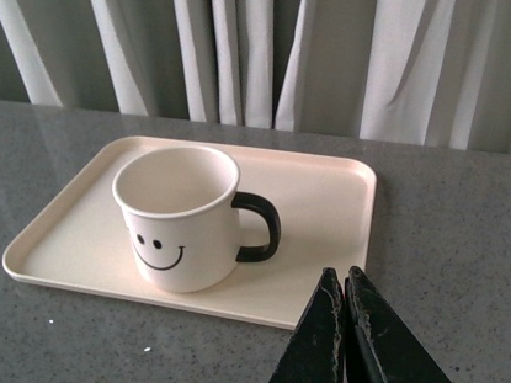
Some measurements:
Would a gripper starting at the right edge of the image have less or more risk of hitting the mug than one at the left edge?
Less.

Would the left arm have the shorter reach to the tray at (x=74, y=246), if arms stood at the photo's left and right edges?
Yes.

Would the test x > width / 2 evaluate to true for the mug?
No.

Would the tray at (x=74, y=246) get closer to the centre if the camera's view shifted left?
Yes.

